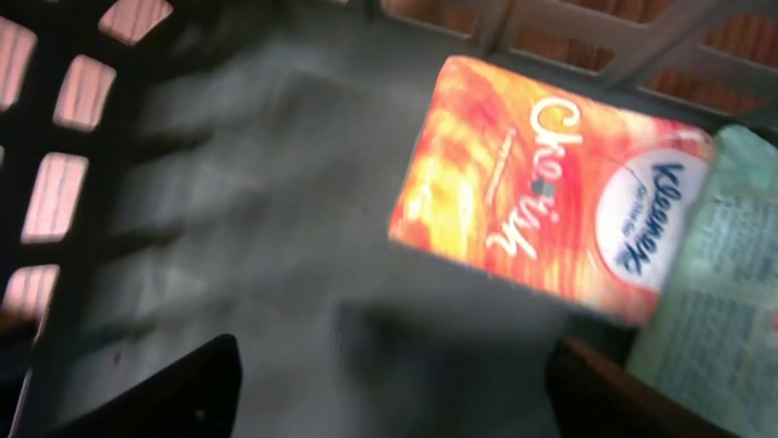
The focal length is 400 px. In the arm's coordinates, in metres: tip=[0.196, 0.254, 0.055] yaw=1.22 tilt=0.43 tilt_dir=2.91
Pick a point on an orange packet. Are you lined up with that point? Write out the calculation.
Orange packet: pixel (554, 180)
Spot straight below the gripper: (395, 316)
Gap right in the picture ≈ 0.046 m
Gap up in the picture ≈ 0.044 m
Picture right, in the arm's axes = (cos(yaw), sin(yaw)) = (cos(1.22), sin(1.22)) = (0.344, 0.939)
Picture up, in the arm's axes = (-sin(yaw), cos(yaw)) = (-0.939, 0.344)
Move = gap right · picture right + gap up · picture up = 0.046 · (0.344, 0.939) + 0.044 · (-0.939, 0.344) = (-0.025, 0.058) m
Target = tip + move = (0.196, 0.254) + (-0.025, 0.058) = (0.171, 0.312) m
Distance to move = √((-0.025)² + 0.058²) = 0.063 m
Lined up (within 0.02 m)? 0.063 ≥ 0.02, so no
